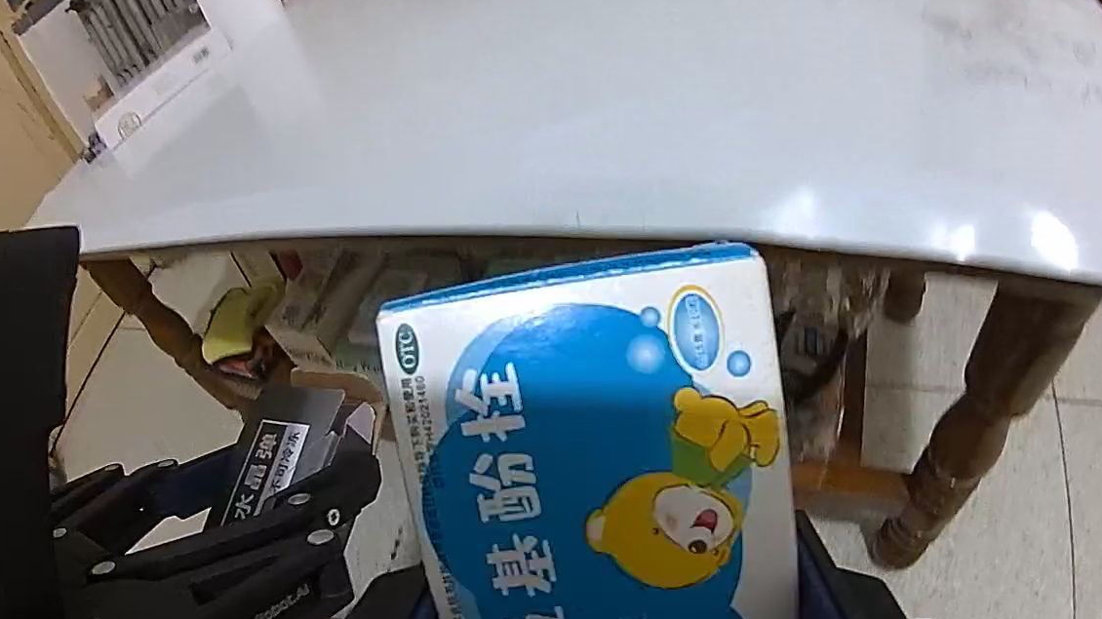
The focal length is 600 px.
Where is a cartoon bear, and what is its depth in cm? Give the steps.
Position in the image: (668, 524)
Endpoints: (632, 576), (753, 403)
Span in pixels = sqrt((753 - 632)**2 + (576 - 403)**2) = 211 px
Actual span ~ 3.2 cm
Distance from the camera = focal length * actual span / span in pixels = 600 * 3.2 / 211 = 9.1 cm
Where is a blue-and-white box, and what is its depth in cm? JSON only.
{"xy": [592, 419], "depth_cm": 8.5}
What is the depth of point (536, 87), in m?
0.26
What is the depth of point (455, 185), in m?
0.22
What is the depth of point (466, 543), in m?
0.08
